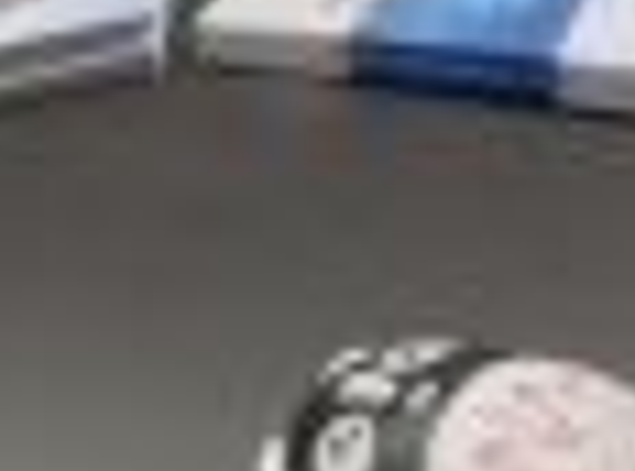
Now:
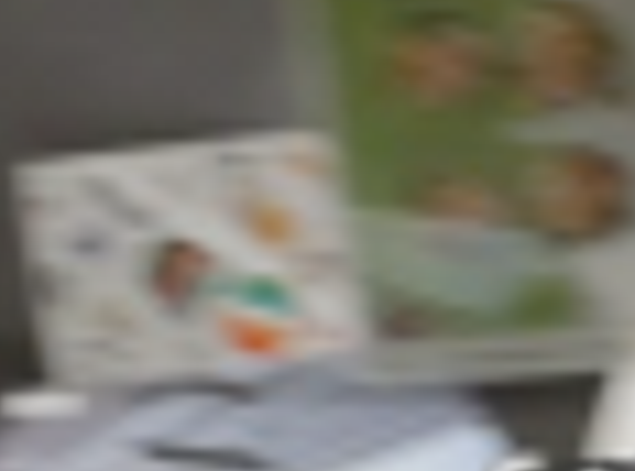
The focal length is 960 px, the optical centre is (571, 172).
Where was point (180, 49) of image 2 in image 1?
out of view
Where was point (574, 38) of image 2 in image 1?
out of view
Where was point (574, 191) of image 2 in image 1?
out of view
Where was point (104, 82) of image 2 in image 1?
out of view
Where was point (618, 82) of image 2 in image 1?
out of view
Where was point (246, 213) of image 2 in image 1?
out of view
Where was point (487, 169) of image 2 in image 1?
out of view
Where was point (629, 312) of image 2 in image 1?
out of view
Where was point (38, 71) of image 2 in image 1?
out of view
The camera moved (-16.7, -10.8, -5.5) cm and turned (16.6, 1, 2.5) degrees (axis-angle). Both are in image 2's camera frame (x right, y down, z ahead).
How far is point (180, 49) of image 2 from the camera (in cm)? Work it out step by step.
In image 1: out of view, so can't triangulate
Depth ≈ 58.7 cm
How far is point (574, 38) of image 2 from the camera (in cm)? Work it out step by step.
In image 1: out of view, so can't triangulate
Depth ≈ 52.1 cm
